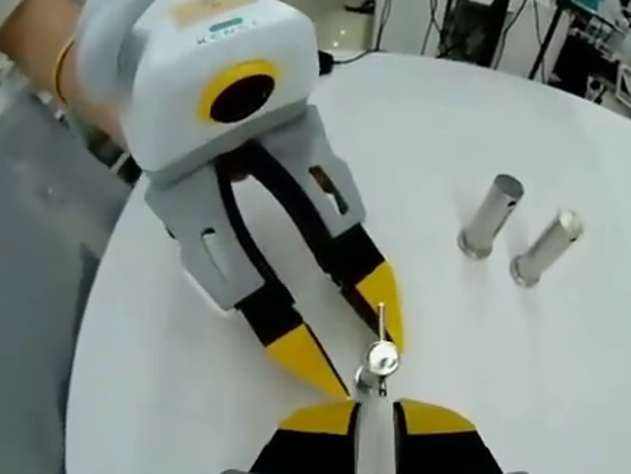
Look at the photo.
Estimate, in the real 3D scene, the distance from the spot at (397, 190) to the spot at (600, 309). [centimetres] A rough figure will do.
19 cm

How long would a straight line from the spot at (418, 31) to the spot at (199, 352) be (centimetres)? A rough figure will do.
193 cm

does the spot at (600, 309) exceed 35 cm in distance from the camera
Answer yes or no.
no

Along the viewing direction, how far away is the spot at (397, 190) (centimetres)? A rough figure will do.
23 cm

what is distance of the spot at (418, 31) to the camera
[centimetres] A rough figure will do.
147 cm

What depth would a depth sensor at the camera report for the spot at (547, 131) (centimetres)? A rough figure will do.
28 cm

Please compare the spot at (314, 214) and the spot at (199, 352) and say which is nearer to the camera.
the spot at (314, 214)

